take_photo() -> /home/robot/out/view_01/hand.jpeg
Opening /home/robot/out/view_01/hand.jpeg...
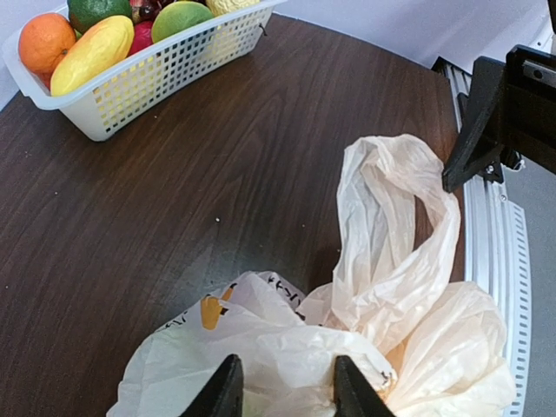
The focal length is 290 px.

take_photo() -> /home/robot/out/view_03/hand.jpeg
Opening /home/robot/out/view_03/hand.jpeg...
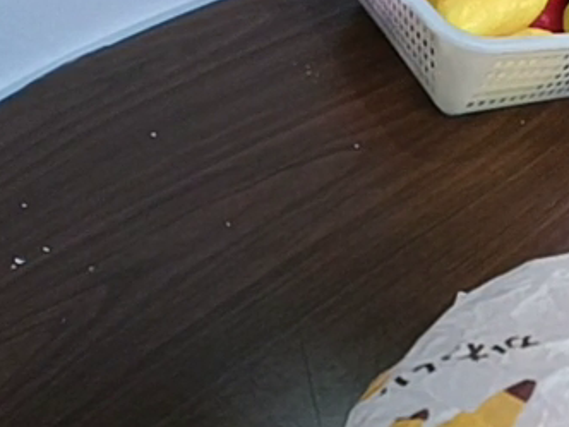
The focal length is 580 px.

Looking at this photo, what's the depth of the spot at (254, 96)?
46.0 cm.
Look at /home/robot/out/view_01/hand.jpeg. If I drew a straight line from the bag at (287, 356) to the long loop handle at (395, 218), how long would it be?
10.0 cm.
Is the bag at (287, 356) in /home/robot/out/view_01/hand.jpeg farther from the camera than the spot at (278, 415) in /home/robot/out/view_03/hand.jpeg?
No.
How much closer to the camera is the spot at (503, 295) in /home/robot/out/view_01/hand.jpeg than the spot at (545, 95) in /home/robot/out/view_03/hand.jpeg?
16.9 cm.
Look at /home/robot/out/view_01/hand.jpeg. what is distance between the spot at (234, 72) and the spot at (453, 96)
39.1 cm.
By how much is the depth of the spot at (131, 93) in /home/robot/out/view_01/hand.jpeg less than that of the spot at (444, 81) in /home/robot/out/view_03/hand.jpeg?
15.4 cm.
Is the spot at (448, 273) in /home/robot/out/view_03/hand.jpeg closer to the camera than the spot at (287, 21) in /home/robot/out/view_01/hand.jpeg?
Yes.
